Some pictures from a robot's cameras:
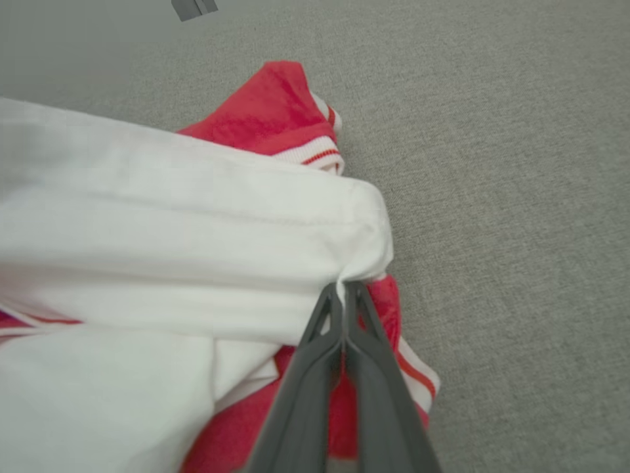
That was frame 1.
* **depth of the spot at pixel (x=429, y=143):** 15.7 centimeters
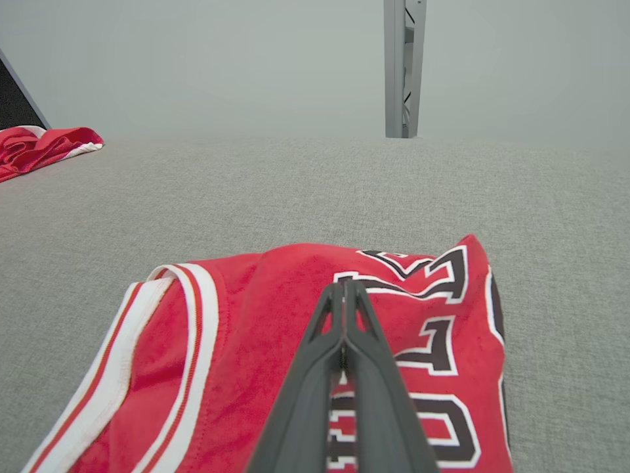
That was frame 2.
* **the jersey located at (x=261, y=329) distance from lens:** 14.4 centimeters
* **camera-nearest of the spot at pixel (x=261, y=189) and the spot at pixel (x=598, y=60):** The spot at pixel (x=261, y=189)
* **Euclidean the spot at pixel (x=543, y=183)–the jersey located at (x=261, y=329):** 28.8 centimeters
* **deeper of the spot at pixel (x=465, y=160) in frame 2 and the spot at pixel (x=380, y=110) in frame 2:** The spot at pixel (x=380, y=110) in frame 2
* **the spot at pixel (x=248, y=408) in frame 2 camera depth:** 13.5 centimeters
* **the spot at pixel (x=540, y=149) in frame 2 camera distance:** 33.4 centimeters
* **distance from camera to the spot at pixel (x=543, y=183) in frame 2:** 28.3 centimeters
